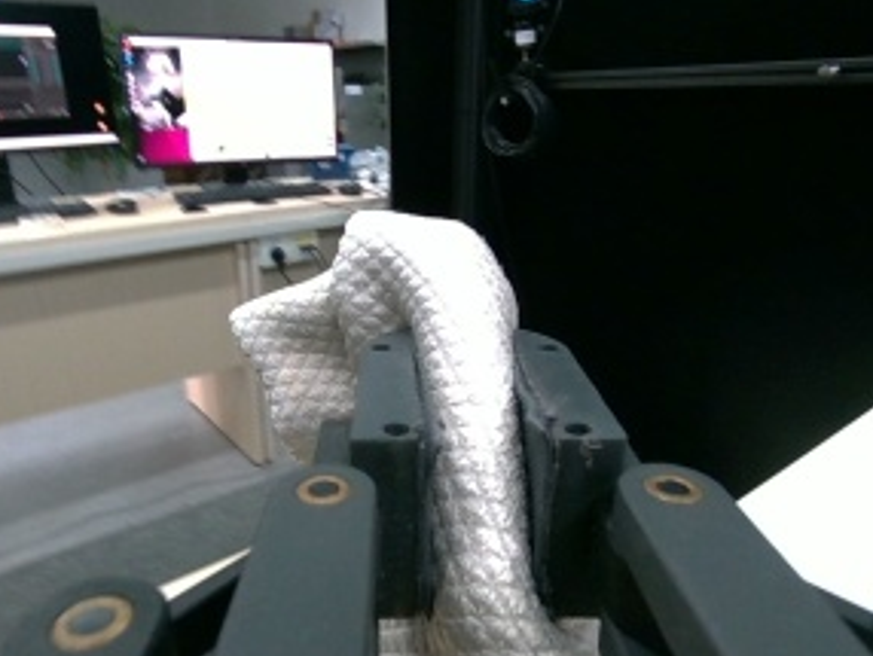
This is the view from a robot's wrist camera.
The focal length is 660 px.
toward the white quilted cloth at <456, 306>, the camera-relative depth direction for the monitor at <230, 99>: closer
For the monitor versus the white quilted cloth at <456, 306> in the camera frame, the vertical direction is up.
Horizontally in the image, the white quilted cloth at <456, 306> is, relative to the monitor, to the right.
